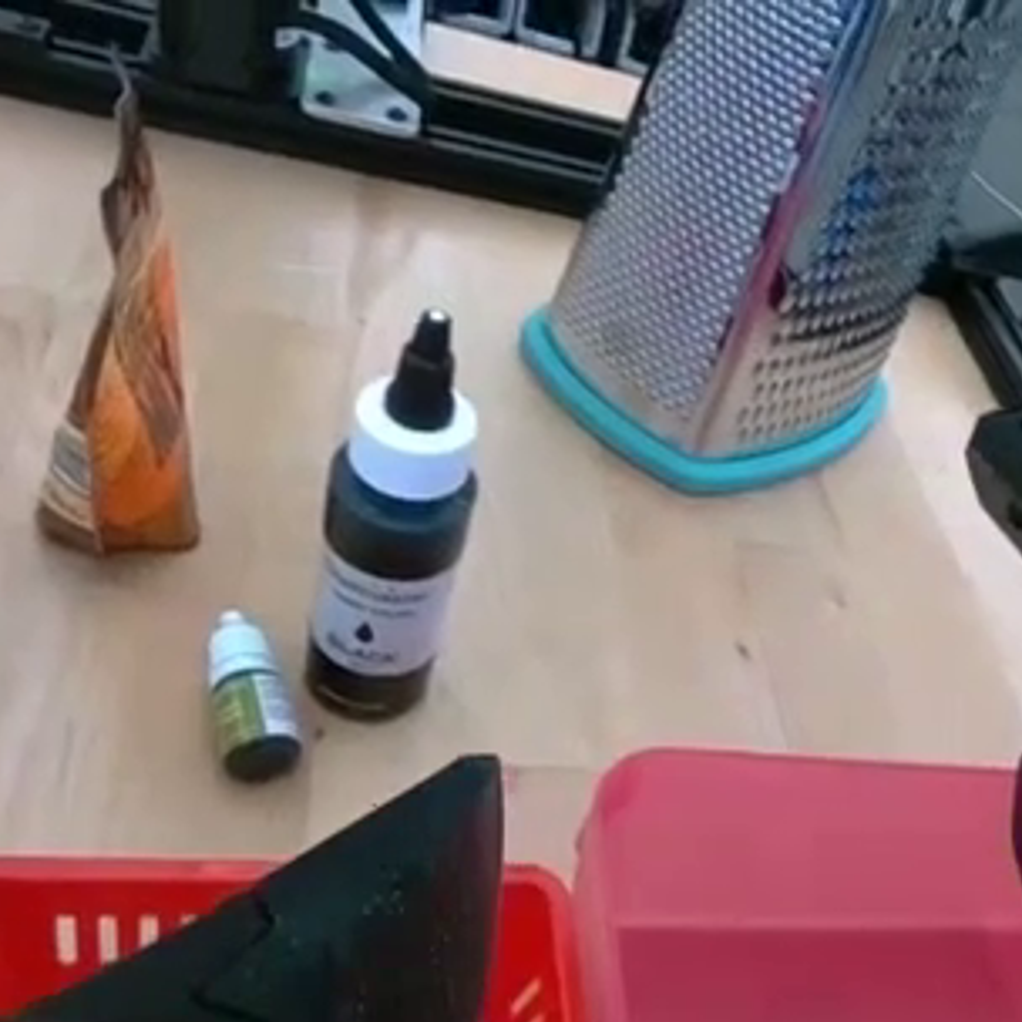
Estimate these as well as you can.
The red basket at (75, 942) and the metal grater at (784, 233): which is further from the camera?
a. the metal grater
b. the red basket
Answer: a
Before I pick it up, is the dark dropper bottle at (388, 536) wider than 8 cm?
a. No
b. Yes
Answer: a
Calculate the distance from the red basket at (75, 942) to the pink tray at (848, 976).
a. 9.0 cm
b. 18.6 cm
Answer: b
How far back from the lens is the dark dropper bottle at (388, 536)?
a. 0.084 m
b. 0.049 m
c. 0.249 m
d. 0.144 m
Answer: c
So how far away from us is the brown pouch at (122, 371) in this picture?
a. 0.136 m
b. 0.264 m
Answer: b
